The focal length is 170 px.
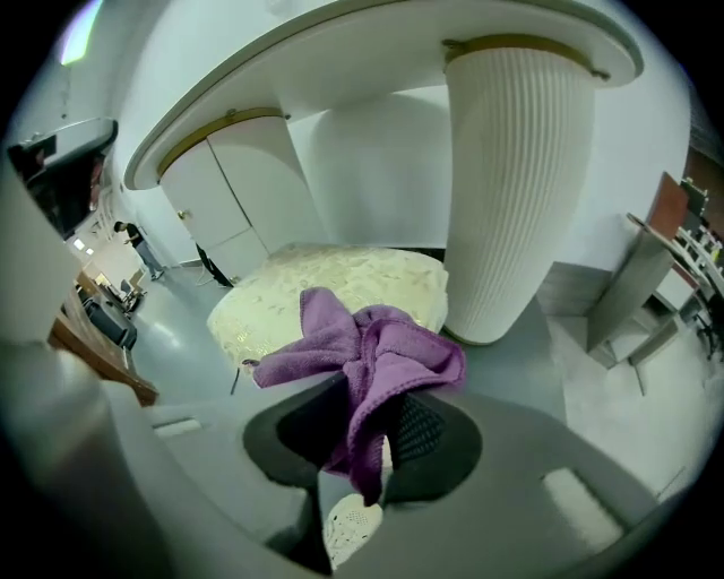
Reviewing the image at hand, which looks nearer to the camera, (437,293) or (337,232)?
(437,293)

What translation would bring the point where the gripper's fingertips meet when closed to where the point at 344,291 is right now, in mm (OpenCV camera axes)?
(-16, -49, 92)

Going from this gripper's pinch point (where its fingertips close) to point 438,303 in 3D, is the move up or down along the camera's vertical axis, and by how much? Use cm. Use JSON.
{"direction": "up", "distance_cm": 3.4}

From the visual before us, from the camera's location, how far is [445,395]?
6.8 centimetres

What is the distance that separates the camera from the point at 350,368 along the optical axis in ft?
0.33

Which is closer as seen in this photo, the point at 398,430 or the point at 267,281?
the point at 398,430

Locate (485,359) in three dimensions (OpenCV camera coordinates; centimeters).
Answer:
(40.1, 23.6, 46.9)

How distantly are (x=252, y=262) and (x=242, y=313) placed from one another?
0.824 feet

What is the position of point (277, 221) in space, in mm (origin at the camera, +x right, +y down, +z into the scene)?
(-220, -170, 393)

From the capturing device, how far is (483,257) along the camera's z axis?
318 mm

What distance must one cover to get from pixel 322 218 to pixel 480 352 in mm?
880

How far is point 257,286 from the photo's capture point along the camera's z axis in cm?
25.3

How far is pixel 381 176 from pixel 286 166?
392 millimetres

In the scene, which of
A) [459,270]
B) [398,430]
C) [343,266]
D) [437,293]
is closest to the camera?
[398,430]

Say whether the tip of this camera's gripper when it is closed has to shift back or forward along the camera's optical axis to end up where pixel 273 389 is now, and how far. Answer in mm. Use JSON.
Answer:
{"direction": "back", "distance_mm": 36}

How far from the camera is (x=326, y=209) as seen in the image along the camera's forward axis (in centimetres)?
77.1

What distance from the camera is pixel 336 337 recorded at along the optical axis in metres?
0.12

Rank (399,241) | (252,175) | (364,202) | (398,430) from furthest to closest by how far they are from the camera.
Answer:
(399,241)
(364,202)
(252,175)
(398,430)

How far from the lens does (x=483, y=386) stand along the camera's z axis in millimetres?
422

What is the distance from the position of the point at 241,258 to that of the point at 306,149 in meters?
0.55

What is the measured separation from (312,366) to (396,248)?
79.3 centimetres

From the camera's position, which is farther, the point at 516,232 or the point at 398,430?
the point at 516,232

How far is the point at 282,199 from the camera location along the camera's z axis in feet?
1.25

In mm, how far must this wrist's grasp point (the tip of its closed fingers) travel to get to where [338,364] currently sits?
10

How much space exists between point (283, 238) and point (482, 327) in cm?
61.5

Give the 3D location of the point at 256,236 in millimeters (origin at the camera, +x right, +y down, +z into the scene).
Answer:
(-264, -124, 370)

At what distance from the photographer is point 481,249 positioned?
31.5 cm
